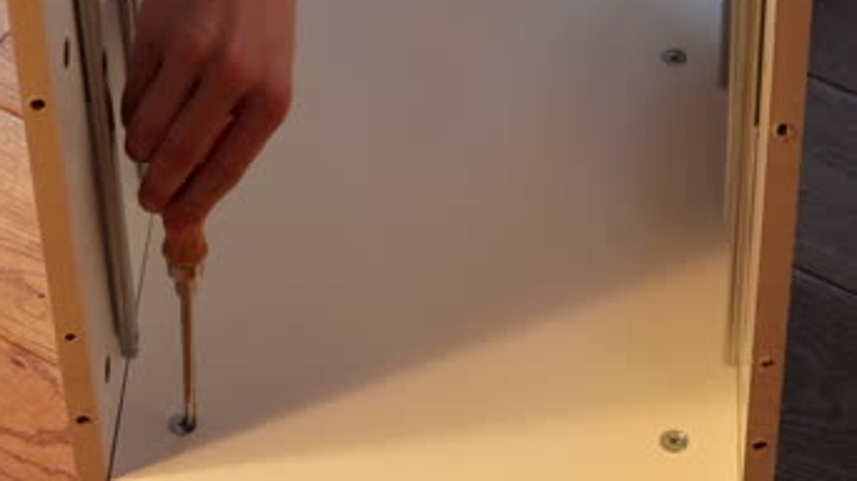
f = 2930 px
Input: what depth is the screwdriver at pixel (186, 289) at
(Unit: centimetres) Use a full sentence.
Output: The screwdriver at pixel (186, 289) lies at roughly 166.0 centimetres from the camera.
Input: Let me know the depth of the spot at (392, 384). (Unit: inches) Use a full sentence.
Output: The spot at (392, 384) has a depth from the camera of 68.2 inches.
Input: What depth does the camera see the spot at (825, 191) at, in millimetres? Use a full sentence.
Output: From the viewpoint of this photo, the spot at (825, 191) is 1838 millimetres away.
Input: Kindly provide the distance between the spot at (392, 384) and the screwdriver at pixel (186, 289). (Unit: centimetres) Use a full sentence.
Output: A string stretched from the spot at (392, 384) to the screwdriver at pixel (186, 289) would measure 15.1 centimetres.
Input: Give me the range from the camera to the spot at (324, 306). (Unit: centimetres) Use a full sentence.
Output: Relative to the camera, the spot at (324, 306) sits at a depth of 178.2 centimetres.
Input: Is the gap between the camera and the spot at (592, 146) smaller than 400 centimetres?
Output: yes
